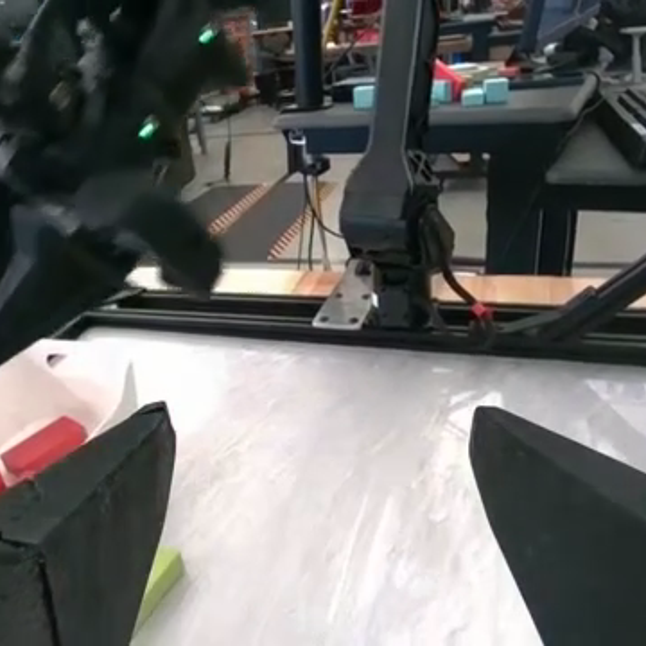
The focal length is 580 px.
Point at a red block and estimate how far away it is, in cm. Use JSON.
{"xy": [61, 436], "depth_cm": 46.8}
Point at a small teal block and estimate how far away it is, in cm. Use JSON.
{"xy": [496, 87], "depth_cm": 86.0}
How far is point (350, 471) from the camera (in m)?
0.423
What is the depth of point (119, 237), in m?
0.218
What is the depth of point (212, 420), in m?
0.498
